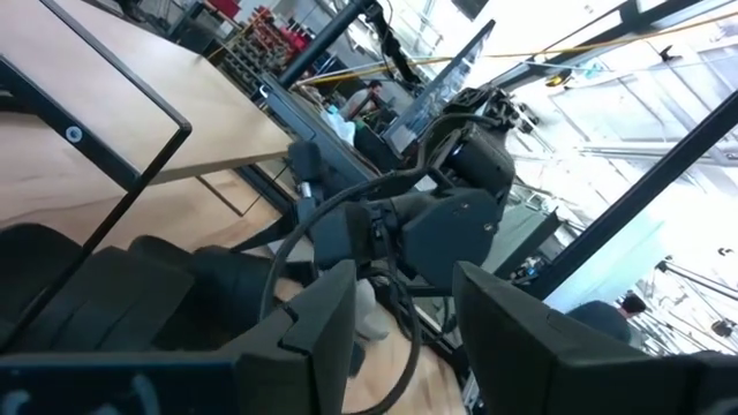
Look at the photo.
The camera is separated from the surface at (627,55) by 297 centimetres.
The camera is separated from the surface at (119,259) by 25 centimetres.
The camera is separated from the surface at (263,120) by 52 centimetres.
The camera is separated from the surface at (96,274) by 23 centimetres.
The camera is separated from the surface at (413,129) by 123 centimetres.
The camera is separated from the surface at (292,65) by 113 centimetres.
